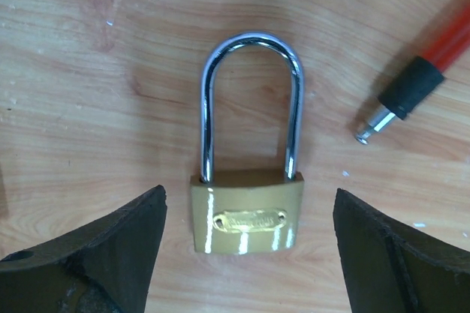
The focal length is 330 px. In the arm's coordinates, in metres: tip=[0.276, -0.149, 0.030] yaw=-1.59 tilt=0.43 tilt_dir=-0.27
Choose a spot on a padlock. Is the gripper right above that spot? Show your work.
Padlock: pixel (245, 200)
Spot straight below the gripper: (246, 181)
Gap right in the picture ~ -0.001 m
Gap up in the picture ~ -0.010 m
Picture right, in the arm's axes = (cos(yaw), sin(yaw)) = (cos(-1.59), sin(-1.59)) = (-0.019, -1.000)
Picture up, in the arm's axes = (-sin(yaw), cos(yaw)) = (1.000, -0.019)
Move = gap right * picture right + gap up * picture up = -0.001 * (-0.019, -1.000) + (-0.010) * (1.000, -0.019) = (-0.010, 0.001) m
Target = tip + move = (0.276, -0.149) + (-0.010, 0.001) = (0.266, -0.148) m
Distance to move = sqrt((-0.010)**2 + 0.001**2) = 0.010 m
Lined up (within 0.02 m)? 0.010 < 0.02, so yes
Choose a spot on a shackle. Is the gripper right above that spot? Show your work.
Shackle: pixel (263, 39)
Spot straight below the gripper: (246, 181)
Gap right in the picture ~ 0.007 m
Gap up in the picture ~ 0.066 m
Picture right, in the arm's axes = (cos(yaw), sin(yaw)) = (cos(-1.59), sin(-1.59)) = (-0.019, -1.000)
Picture up, in the arm's axes = (-sin(yaw), cos(yaw)) = (1.000, -0.019)
Move = gap right * picture right + gap up * picture up = 0.007 * (-0.019, -1.000) + 0.066 * (1.000, -0.019) = (0.066, -0.008) m
Target = tip + move = (0.276, -0.149) + (0.066, -0.008) = (0.342, -0.157) m
Distance to move = sqrt(0.066**2 + (-0.008)**2) = 0.066 m
Lined up (within 0.02 m)? 0.066 >= 0.02, so no
